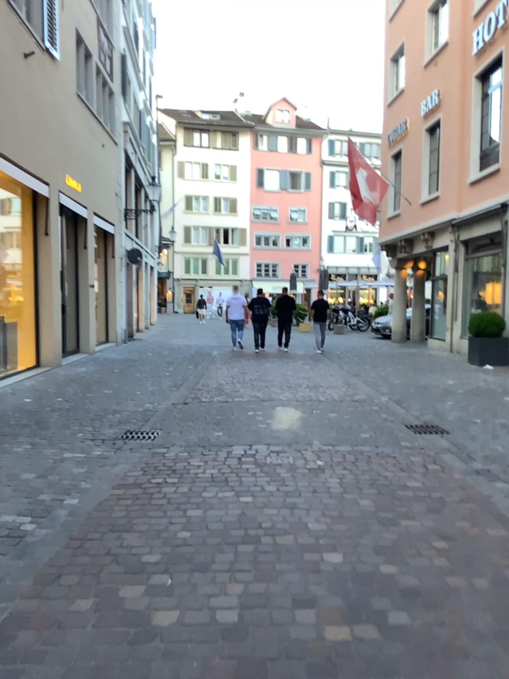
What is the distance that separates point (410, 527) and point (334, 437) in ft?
6.32

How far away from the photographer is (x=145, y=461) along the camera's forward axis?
4.32 meters

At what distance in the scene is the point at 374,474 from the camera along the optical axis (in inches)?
157

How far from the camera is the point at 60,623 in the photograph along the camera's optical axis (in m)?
2.19

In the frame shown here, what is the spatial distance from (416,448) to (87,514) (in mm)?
2678

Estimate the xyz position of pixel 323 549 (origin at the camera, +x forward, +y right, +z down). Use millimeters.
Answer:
(2789, 349, 1080)

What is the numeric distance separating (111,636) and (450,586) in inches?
56.4

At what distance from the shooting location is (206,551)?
278 cm

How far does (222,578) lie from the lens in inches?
98.6

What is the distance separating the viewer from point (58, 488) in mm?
3775

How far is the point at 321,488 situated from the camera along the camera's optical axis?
12.1 ft

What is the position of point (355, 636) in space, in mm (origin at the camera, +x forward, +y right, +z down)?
(2062, 375, 1121)

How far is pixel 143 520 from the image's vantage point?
322cm

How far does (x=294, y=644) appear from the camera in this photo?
2010mm

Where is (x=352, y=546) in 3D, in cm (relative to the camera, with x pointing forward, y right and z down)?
(282, 50, 108)
